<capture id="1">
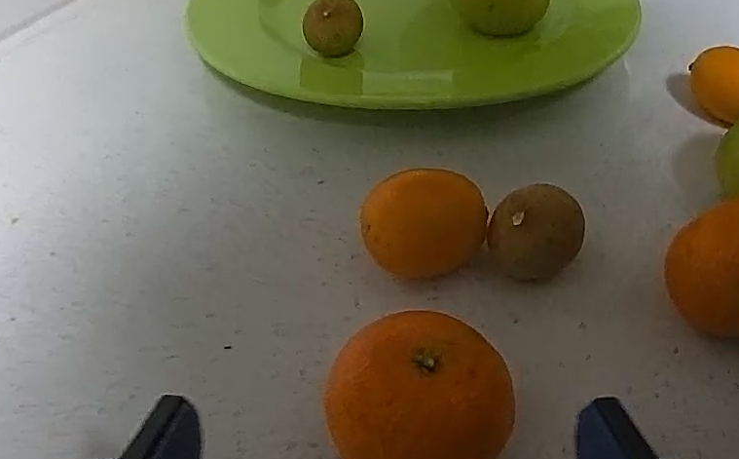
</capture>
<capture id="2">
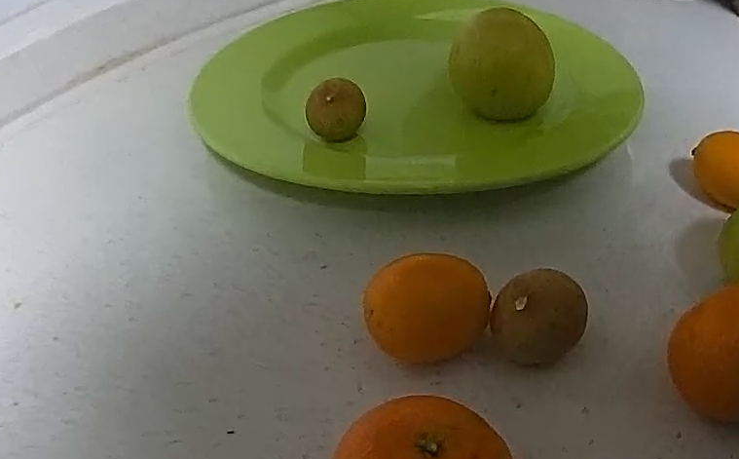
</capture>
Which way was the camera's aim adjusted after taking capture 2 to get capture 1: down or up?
down

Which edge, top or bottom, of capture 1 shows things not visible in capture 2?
bottom

